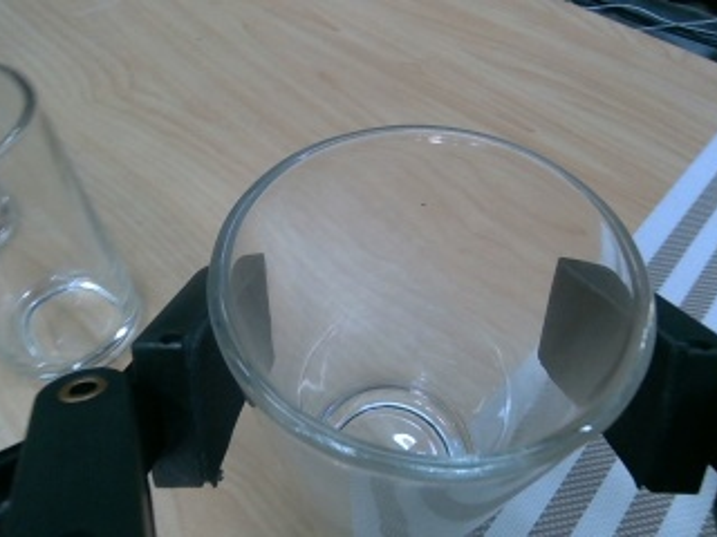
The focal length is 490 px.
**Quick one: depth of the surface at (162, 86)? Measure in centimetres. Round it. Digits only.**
33

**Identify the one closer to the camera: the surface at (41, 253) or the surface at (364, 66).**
surface at (41, 253)

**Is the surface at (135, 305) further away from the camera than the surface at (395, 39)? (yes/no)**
no

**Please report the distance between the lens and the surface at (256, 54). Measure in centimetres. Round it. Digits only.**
36

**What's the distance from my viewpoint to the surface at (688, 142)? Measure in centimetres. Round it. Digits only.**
32

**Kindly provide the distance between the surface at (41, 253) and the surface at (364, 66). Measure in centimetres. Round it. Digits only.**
27

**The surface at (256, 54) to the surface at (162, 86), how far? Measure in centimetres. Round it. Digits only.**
7

